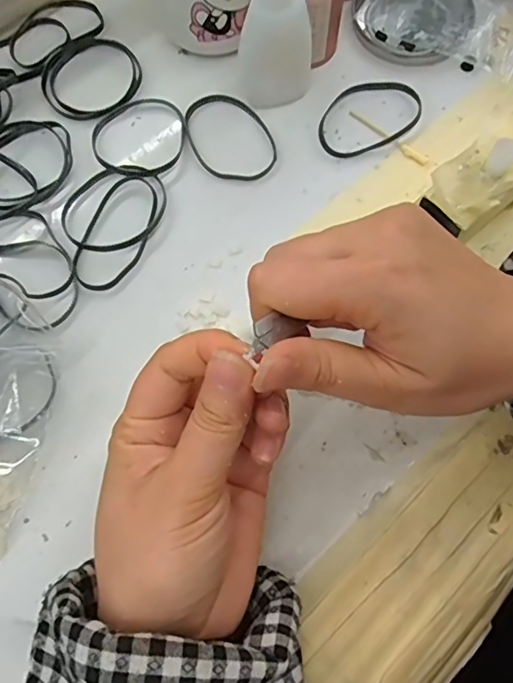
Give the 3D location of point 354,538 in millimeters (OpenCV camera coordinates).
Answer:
(47, 95, 258)

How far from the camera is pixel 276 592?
0.218 m

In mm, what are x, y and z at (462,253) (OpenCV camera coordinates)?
(82, -35, 211)

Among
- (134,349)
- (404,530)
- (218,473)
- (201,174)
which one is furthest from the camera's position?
(201,174)

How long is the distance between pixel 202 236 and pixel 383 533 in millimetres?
187

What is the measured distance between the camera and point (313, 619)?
243mm

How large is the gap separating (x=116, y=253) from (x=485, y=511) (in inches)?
9.33

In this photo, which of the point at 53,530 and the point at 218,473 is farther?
the point at 53,530

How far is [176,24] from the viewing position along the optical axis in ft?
1.107

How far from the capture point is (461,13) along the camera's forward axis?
1.160ft

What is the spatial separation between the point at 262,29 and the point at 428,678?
33.8 centimetres

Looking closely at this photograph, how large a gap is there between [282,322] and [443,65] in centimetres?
25.2

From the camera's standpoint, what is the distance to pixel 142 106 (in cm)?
34.1

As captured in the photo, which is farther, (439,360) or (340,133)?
(340,133)

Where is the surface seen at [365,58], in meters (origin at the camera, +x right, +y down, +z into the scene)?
(0.073, -0.188, 0.351)

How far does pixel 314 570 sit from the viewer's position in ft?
0.832

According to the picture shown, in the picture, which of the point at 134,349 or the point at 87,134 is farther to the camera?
the point at 87,134

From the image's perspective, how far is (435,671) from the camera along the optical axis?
0.238 metres

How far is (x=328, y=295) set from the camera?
183 mm

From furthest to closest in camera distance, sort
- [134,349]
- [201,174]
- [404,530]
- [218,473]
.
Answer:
[201,174] > [134,349] > [404,530] > [218,473]

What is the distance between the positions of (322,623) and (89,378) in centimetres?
16.5

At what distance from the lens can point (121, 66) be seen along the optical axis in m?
0.345

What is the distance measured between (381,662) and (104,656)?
132mm
